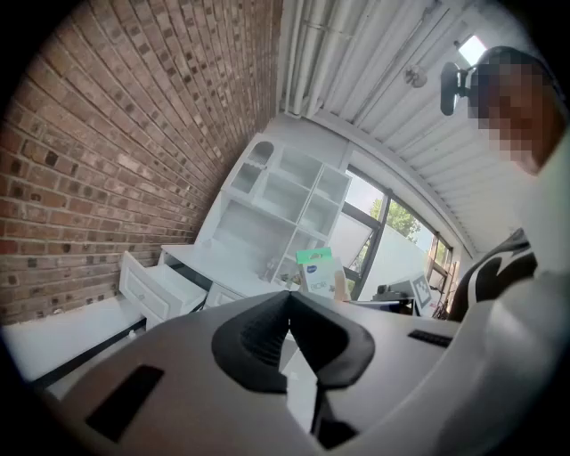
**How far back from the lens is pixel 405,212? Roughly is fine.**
1.9 meters

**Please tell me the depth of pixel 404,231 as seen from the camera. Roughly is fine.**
1.9 meters

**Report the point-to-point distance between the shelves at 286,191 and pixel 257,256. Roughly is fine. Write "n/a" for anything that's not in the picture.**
0.7 meters

